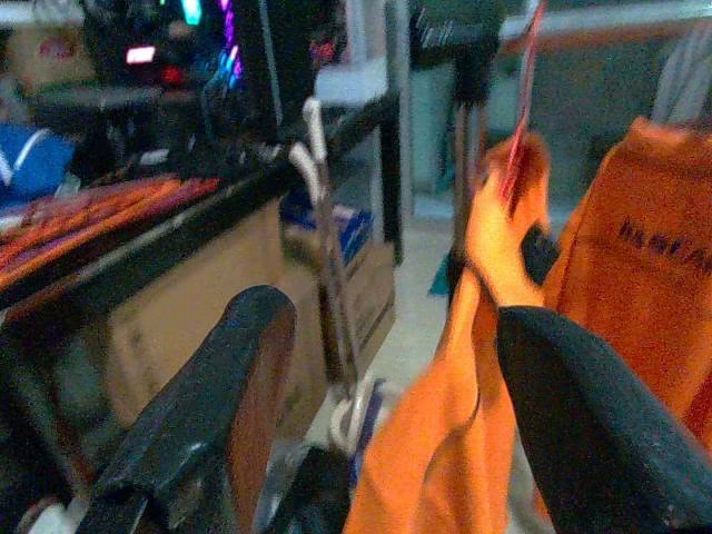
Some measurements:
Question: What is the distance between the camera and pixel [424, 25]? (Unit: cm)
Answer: 27.2 cm

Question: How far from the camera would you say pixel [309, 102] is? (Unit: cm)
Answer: 78.4 cm

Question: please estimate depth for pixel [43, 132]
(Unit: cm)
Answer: 78.6 cm

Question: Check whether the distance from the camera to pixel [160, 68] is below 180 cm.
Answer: yes

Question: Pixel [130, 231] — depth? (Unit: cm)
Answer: 61.4 cm

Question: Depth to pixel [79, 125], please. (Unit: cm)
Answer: 85.4 cm

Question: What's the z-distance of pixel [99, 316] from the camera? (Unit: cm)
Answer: 57.9 cm

